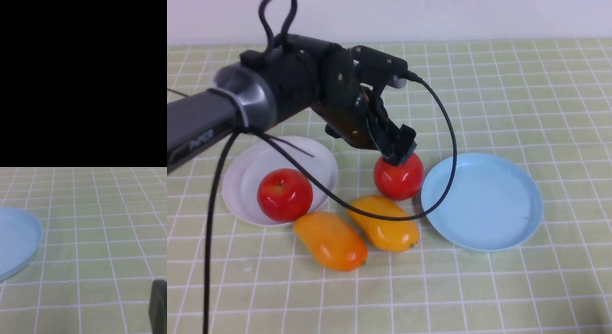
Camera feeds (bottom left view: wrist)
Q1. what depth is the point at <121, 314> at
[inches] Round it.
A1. 12

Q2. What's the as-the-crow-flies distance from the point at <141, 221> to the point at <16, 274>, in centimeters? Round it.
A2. 25

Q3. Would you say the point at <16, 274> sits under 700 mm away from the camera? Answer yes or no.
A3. yes

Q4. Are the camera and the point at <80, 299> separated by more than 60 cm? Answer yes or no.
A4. no

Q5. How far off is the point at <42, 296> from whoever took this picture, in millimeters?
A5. 315

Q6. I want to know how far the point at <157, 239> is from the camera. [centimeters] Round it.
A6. 41

